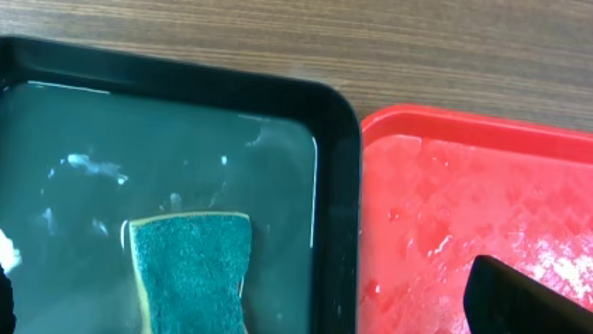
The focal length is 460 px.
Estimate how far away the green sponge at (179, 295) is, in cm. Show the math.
Actual span ~ 4.3 cm
Edge pixels: (140, 297), (240, 292)
Span in pixels = sqrt((240 - 140)**2 + (297 - 292)**2) = 100 px
Distance = focal length * actual span / span in pixels = 460 * 4.3 / 100 = 19.8 cm
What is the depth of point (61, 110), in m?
0.233
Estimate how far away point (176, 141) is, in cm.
24.0
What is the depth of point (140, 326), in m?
0.215
